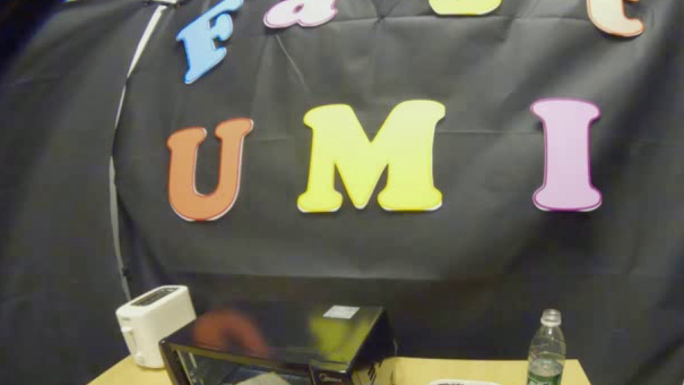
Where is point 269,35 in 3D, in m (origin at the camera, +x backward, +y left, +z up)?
(-0.927, 0.254, 0.503)

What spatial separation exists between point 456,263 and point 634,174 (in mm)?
468

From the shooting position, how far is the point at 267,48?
92.3cm

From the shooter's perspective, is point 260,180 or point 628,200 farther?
point 260,180

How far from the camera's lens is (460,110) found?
2.476ft

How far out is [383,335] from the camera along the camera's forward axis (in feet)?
1.788

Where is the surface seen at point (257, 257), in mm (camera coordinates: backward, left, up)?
(-877, 218, -166)

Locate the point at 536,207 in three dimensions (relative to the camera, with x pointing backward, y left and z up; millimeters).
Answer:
(-678, -401, -26)

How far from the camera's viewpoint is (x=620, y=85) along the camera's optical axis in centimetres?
61.9

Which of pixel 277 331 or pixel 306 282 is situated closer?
pixel 277 331

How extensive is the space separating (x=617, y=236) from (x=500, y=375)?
0.435 metres

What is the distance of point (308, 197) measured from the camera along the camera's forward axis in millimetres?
850

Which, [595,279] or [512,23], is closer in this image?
[595,279]

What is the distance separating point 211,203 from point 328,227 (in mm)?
347

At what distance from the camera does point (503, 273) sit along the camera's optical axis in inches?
27.21

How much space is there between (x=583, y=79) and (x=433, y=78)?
34.3cm

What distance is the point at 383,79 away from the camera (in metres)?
0.817

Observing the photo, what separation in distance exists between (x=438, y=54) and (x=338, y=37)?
0.264 metres

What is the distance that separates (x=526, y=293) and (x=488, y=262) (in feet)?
0.384

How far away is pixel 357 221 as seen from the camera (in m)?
0.807

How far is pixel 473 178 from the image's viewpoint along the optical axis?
73.0 cm
